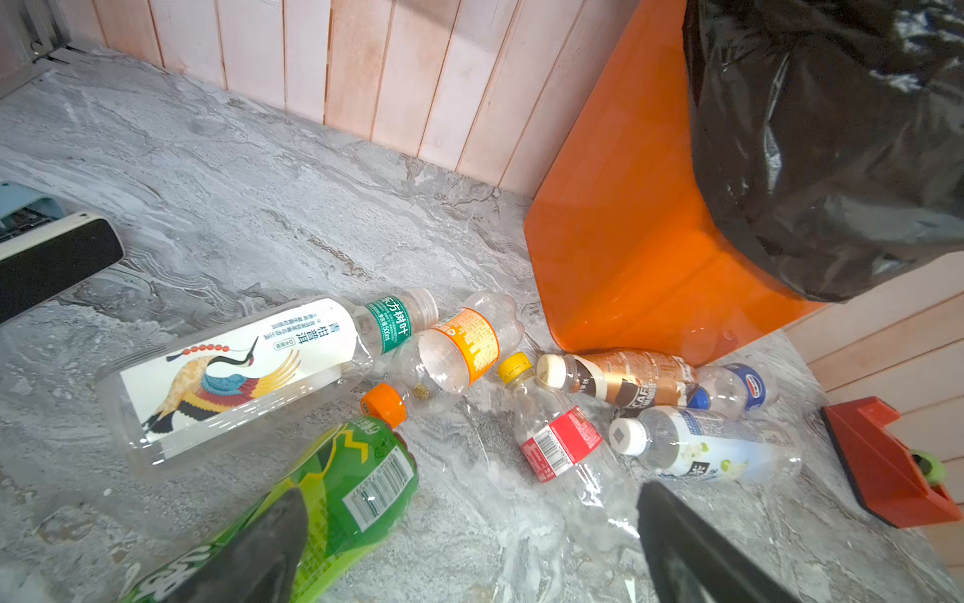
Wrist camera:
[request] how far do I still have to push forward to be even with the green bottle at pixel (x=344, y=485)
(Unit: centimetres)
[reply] 5.8 centimetres
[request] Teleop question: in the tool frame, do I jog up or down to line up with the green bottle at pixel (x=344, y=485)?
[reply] down
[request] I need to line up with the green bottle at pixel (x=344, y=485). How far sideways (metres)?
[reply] 0.064 metres left
